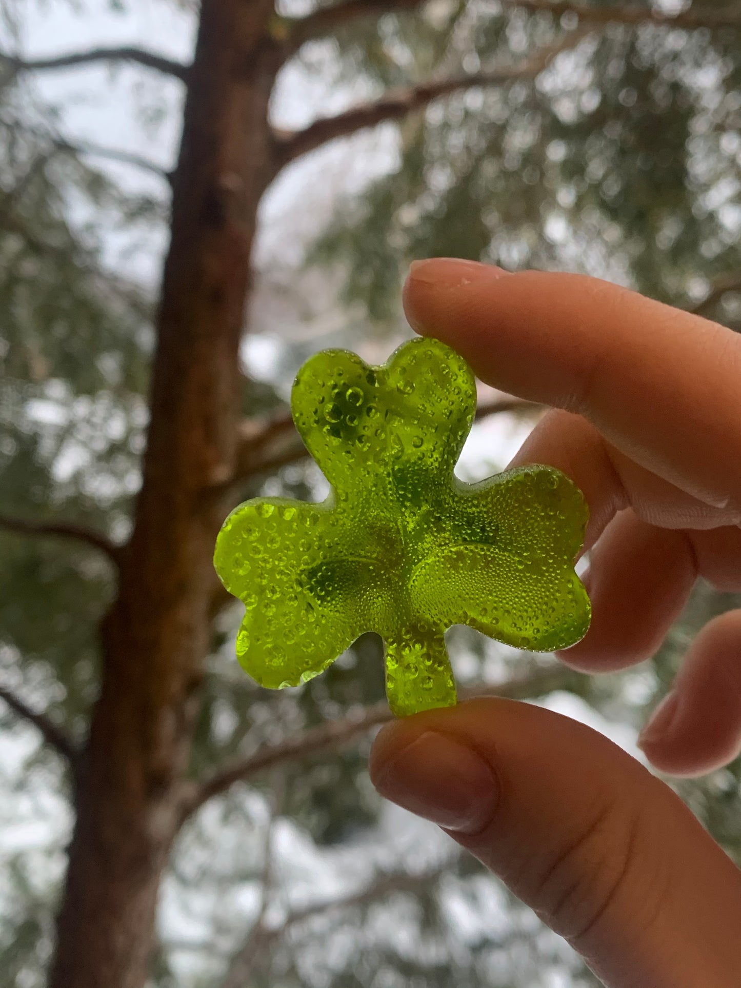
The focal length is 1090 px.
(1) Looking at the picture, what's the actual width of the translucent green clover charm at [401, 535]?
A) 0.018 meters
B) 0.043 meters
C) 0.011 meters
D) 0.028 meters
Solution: B)
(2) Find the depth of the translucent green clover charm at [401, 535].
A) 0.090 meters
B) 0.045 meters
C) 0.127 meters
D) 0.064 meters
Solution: C)
